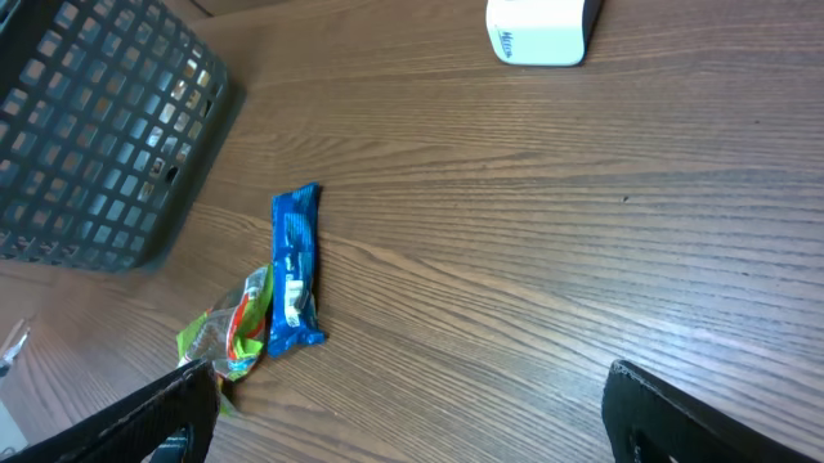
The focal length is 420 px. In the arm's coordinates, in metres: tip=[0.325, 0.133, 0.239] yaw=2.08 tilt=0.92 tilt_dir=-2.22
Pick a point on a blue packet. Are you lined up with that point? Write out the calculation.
Blue packet: at (292, 329)
Where the gripper would land if lowered vertically: (571, 396)
Error right in the picture ≈ -0.244 m
Error up in the picture ≈ 0.059 m
Picture right, in the arm's axes = (cos(yaw), sin(yaw)) = (cos(2.08), sin(2.08)) = (-0.487, 0.873)
Picture up, in the arm's axes = (-sin(yaw), cos(yaw)) = (-0.873, -0.487)
Move = error right × picture right + error up × picture up = -0.244 × (-0.487, 0.873) + 0.059 × (-0.873, -0.487) = (0.067, -0.242) m
Goal = tip + move = (0.325, 0.133) + (0.067, -0.242) = (0.392, -0.109) m
Distance to move = √(0.067² + (-0.242)²) = 0.251 m
Lined up (within 0.02 m)? 0.251 ≥ 0.02, so no
